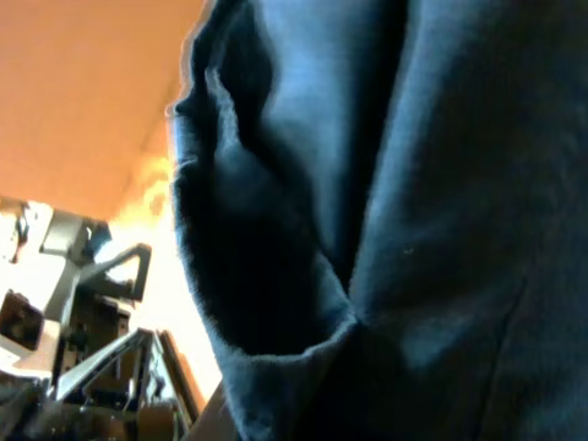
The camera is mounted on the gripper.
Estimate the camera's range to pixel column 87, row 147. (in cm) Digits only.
77.6
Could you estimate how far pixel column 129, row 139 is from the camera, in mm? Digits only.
807
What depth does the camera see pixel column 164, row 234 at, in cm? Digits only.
67.1
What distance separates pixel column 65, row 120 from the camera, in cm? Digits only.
72.9
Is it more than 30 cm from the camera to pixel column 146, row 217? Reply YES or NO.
YES.
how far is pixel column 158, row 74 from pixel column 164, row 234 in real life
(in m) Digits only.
0.327
